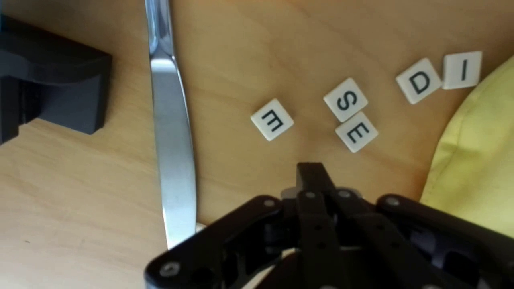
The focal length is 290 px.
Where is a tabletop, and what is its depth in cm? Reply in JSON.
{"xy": [225, 72], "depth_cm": 16.1}
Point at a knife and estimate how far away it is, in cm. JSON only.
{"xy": [173, 149], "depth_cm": 17.2}
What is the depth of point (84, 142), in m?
0.174
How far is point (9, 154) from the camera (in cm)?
17.6
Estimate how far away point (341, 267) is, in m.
0.077
